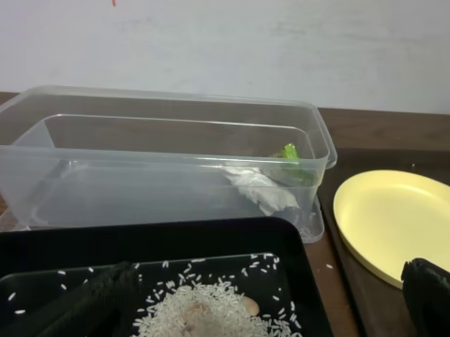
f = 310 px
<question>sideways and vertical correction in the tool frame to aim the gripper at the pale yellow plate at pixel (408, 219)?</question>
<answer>6.3 inches right / 5.3 inches down.</answer>
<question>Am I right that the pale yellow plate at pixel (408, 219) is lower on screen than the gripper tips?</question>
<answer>No.</answer>
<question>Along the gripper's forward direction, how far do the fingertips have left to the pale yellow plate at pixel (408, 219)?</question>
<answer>8.6 inches.</answer>
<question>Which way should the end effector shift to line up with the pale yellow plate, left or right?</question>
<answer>Right.</answer>
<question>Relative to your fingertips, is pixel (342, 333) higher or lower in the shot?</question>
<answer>Lower.</answer>
